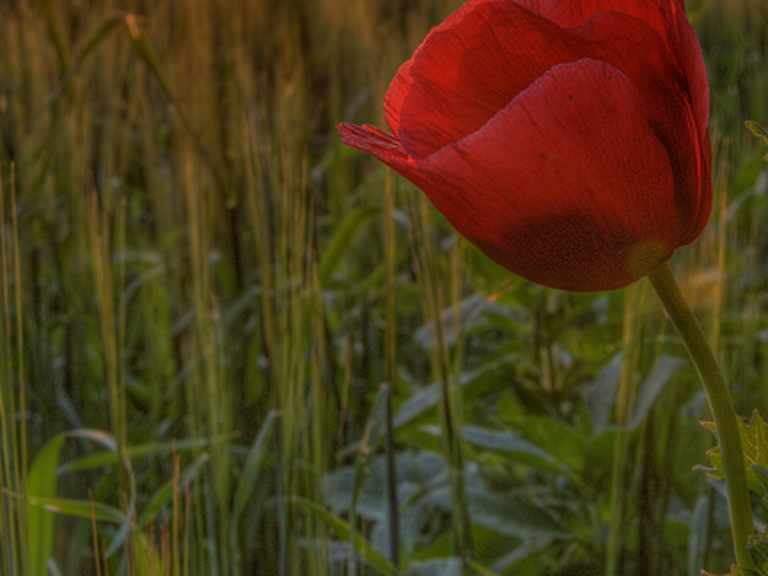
Operator: Grasp planning: width of the flower stem near [717, 406] in centimeters?
Robot: Best guess: 0.4 cm.
Operator: Please give distance of the red poppy flower near [561, 116] from the flower stem near [717, 406]. Give it in centimeters.
Robot: Just about 7.0 cm.
